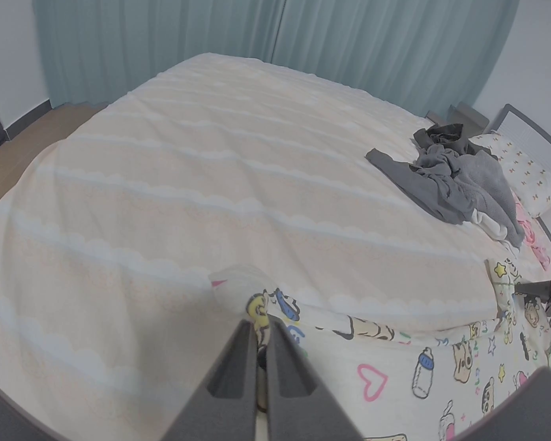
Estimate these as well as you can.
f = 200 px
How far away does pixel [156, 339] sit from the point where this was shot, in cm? 10.3
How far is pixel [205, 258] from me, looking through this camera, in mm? 148
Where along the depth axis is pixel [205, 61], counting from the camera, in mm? 614
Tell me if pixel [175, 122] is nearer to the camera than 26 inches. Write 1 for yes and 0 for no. 1
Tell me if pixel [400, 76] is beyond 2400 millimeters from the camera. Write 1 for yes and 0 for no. 0
